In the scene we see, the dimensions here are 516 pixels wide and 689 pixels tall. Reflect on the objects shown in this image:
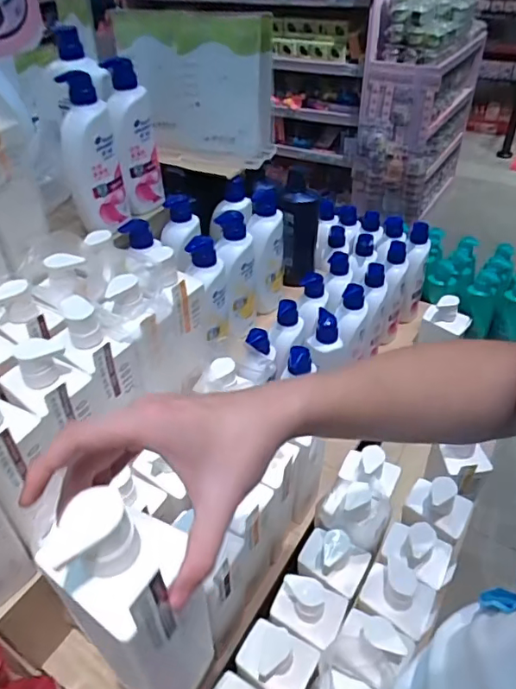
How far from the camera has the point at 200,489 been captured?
12.62 inches

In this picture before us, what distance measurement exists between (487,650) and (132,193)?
731 mm

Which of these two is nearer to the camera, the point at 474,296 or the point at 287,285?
the point at 287,285

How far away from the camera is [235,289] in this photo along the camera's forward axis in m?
0.841

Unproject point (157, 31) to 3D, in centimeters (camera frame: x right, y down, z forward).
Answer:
(-17.6, -54.7, 91.5)

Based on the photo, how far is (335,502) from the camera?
73.7 centimetres

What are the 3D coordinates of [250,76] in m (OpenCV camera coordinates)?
(-0.012, -0.447, 0.874)

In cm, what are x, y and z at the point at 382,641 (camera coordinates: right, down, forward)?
(13.6, 32.3, 57.1)

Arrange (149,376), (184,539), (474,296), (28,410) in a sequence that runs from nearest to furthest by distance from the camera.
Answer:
(184,539), (28,410), (149,376), (474,296)

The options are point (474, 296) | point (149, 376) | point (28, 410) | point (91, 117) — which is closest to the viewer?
point (28, 410)

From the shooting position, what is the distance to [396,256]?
1019 millimetres

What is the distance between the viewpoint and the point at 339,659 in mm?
576

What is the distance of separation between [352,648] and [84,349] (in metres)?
0.450

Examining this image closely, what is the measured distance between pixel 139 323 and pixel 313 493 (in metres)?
0.367

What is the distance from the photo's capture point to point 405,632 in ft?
2.039

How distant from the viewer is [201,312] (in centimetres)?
73.4

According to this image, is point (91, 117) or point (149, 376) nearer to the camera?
point (149, 376)

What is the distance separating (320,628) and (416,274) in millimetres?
713

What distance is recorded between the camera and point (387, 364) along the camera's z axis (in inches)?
15.86

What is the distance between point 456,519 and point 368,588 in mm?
169

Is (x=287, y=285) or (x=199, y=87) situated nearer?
(x=199, y=87)

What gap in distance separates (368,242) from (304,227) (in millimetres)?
144

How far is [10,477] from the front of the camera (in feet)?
1.673
